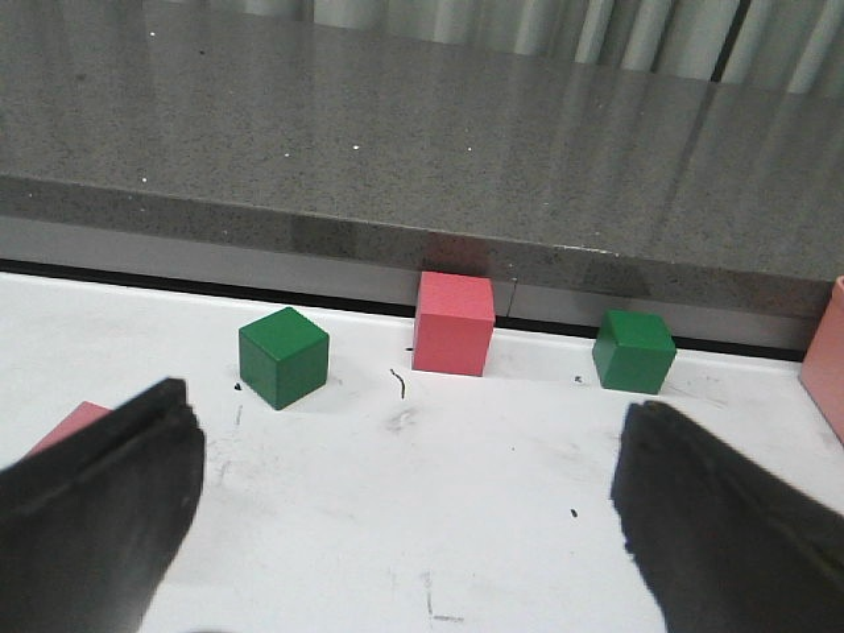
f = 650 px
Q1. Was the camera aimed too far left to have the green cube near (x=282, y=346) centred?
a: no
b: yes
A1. a

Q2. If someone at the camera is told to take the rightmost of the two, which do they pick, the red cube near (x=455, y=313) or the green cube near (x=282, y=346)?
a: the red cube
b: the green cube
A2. a

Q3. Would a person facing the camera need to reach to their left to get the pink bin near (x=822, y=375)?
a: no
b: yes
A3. b

